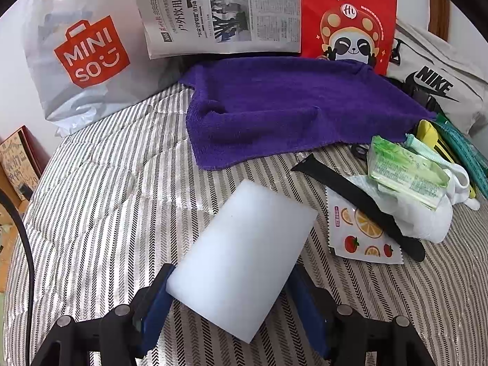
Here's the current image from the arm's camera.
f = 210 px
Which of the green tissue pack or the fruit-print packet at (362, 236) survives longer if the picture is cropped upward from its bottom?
the green tissue pack
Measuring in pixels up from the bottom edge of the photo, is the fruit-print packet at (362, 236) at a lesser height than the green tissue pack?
yes
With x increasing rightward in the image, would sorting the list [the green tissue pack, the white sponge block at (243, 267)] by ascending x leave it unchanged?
no
